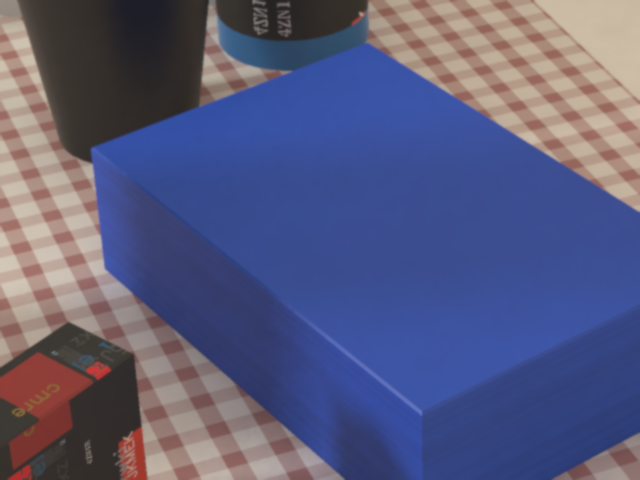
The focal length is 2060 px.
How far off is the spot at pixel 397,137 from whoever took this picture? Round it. roughly 30 inches
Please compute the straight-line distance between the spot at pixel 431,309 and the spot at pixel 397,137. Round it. roughly 4 inches
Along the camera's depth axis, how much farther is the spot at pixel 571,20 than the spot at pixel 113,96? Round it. roughly 61 inches
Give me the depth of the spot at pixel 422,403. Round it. roughly 25 inches
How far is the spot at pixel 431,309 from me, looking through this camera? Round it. roughly 26 inches
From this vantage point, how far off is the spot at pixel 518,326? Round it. roughly 26 inches
